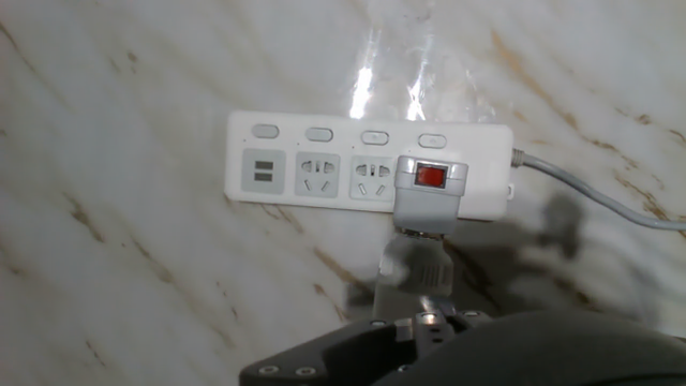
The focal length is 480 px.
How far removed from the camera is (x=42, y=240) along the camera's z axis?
0.431 metres

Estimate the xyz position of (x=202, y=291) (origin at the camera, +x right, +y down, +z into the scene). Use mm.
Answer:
(-127, 82, 416)

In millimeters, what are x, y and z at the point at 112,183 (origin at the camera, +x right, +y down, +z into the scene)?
(-205, -10, 420)

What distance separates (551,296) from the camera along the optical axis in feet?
1.241

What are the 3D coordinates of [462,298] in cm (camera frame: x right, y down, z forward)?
(9.0, 8.3, 38.7)

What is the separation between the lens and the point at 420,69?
38.0 centimetres

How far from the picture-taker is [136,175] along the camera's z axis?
1.368ft

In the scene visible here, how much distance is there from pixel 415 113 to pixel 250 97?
13.6cm

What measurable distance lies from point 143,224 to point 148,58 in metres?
0.141

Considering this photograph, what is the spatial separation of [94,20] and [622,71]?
42.5 cm

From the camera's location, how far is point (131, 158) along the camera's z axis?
1.367 ft

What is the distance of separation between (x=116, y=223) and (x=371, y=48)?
263 millimetres

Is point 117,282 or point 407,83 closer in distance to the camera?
point 407,83

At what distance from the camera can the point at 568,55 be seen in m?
0.365

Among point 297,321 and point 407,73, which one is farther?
point 297,321

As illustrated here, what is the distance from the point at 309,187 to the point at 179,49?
6.47 inches

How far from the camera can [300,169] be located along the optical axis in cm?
36.6

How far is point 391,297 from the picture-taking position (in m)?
0.306

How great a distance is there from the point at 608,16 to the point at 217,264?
36.3cm

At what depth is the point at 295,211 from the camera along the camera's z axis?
0.401 meters

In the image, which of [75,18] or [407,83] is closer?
[407,83]
